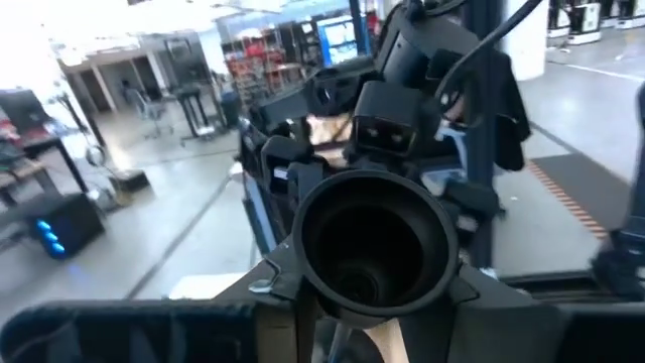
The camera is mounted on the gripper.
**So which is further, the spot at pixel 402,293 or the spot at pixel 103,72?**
spot at pixel 103,72

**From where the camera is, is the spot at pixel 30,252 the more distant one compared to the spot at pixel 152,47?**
Nope.

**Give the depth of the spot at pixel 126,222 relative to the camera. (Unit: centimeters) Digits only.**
345

